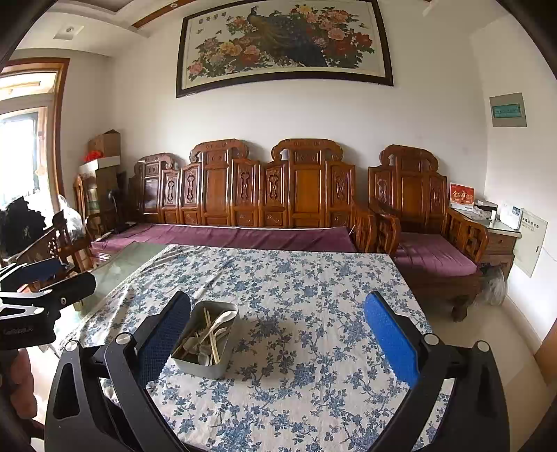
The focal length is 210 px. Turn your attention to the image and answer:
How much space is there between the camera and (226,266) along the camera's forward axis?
825 millimetres

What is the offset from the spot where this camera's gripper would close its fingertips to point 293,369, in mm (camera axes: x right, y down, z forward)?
(34, 256, 271)

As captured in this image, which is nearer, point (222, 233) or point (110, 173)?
point (222, 233)

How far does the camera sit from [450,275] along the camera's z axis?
0.867m

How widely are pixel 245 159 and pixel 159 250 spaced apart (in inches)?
37.15

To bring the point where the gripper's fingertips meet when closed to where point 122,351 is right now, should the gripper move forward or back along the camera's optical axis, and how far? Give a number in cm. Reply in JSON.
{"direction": "back", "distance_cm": 7.3}

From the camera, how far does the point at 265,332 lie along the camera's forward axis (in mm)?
509

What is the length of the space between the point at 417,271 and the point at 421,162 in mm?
930

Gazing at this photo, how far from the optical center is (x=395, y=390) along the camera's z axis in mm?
306

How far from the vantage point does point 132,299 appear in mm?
595

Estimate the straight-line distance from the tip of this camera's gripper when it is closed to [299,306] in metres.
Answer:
0.510

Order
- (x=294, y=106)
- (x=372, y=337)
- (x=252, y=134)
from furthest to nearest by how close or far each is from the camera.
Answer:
(x=252, y=134) > (x=294, y=106) > (x=372, y=337)

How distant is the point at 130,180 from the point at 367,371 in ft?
7.763

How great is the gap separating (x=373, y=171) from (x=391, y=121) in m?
0.442

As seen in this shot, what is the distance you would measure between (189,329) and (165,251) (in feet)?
2.006

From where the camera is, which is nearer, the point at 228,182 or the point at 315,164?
the point at 315,164

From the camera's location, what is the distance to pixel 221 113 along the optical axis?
1.501 meters

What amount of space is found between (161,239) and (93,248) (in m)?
0.750

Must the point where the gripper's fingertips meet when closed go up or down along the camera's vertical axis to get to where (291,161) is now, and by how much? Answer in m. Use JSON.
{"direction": "up", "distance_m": 0.573}

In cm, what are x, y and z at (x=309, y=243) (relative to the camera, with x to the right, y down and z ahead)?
(18.9, 5.5, 126.3)

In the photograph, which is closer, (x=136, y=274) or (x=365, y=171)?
(x=136, y=274)

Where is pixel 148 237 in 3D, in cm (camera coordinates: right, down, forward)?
(-98.6, 2.3, 143.8)

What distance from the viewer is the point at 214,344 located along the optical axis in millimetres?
438

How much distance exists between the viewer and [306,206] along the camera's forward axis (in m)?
1.527

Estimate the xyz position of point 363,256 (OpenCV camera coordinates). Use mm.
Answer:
(376, 93, 880)

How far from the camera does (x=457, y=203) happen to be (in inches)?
50.10

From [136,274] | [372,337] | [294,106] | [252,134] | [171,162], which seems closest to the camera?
[372,337]
